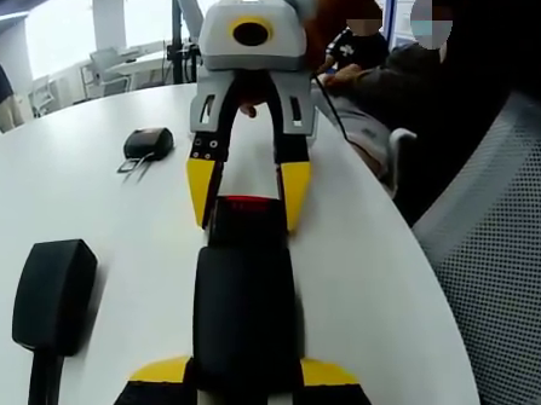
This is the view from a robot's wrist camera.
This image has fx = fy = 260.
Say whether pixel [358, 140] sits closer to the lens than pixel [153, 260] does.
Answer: no
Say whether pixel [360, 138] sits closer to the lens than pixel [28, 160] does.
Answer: no
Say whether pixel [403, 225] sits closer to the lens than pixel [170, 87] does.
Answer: yes
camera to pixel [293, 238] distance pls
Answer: 186mm
